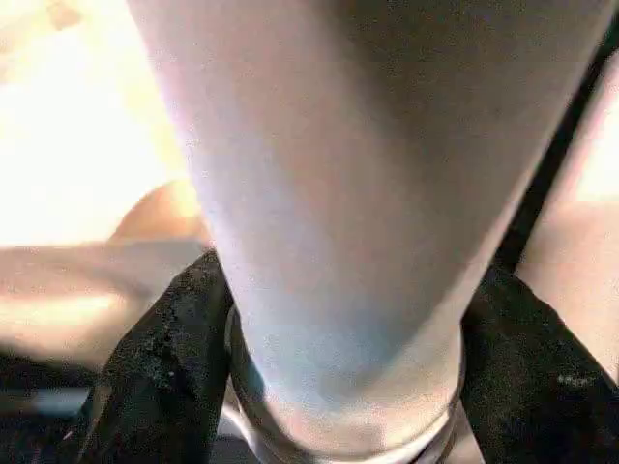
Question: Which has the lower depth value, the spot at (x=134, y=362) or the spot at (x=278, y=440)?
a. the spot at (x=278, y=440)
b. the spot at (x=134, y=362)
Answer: b

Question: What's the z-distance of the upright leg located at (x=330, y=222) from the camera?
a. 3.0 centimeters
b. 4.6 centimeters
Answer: b

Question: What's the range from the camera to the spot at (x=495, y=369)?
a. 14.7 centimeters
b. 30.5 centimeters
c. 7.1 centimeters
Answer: c

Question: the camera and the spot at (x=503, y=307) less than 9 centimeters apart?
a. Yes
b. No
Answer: a

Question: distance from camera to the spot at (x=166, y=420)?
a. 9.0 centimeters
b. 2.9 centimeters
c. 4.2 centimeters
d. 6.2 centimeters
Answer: d

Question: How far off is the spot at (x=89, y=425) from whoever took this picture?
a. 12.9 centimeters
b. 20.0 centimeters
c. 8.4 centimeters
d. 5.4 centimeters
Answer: d

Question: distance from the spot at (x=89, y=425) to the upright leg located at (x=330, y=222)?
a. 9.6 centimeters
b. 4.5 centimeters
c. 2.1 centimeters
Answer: b

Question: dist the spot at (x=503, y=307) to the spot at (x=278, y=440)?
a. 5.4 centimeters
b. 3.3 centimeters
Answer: a

